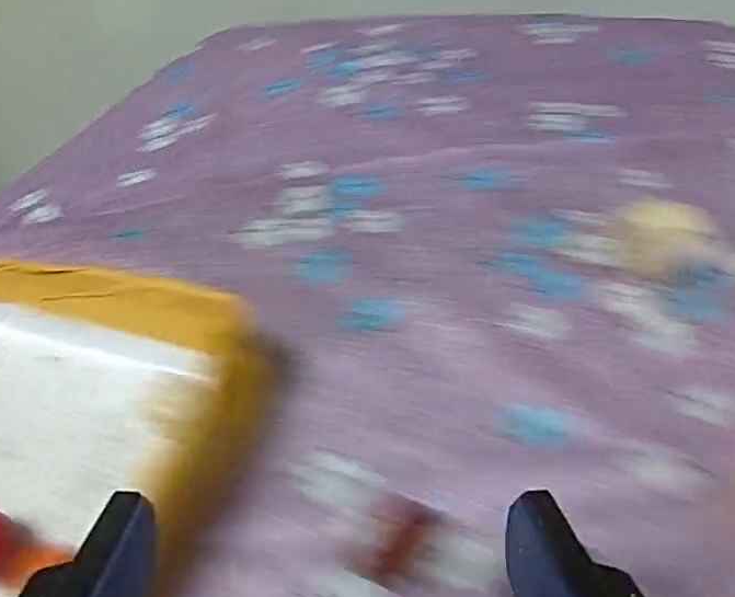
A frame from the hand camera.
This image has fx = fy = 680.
Between the spot at pixel <91, 415> and the blurred dark red fruit at pixel <397, 544>, how far is it?
Options: 22.4 cm | 14.5 cm
14.5 cm
Between the spot at pixel <22, 340> and the purple flowered cloth at pixel <555, 139>, how far is it?
Options: 32.1 cm | 172.1 cm | 98.3 cm | 56.2 cm
32.1 cm
Between the spot at pixel <546, 554> and the spot at pixel <684, 107>, how far is it?
Options: 67.1 cm | 39.6 cm
39.6 cm
Between the spot at pixel <22, 144> and the spot at pixel <161, 181>, how far is it?
Options: 154.8 cm | 69.7 cm | 103.9 cm | 230.8 cm
154.8 cm
Verify: the spot at pixel <161, 181> has smaller depth from the camera than the blurred dark red fruit at pixel <397, 544>.
Options: No | Yes
No
Depth reading at the purple flowered cloth at pixel <555, 139>?
Options: 23.5 cm | 39.0 cm
39.0 cm
Looking at this photo, is the spot at pixel <546, 554> or the spot at pixel <22, 340> farther from where the picture was taken?
Options: the spot at pixel <546, 554> | the spot at pixel <22, 340>
the spot at pixel <22, 340>
